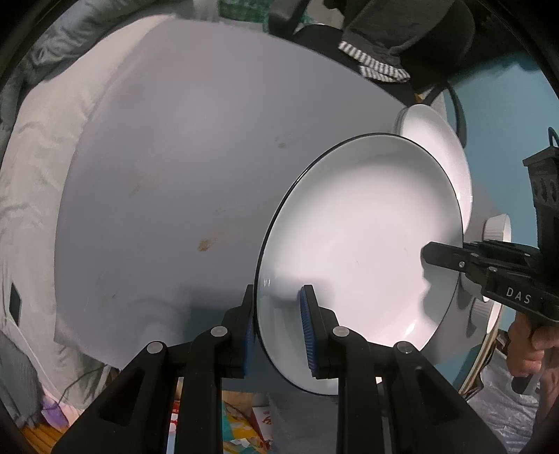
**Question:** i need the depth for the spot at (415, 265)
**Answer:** around 14.2 cm

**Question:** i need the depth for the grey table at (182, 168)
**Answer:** around 15.0 cm

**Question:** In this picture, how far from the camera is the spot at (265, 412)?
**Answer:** around 80.7 cm

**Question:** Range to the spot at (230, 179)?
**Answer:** around 16.2 cm

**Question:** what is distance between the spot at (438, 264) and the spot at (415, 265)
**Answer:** around 2.0 cm

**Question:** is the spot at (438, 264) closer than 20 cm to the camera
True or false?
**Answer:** true

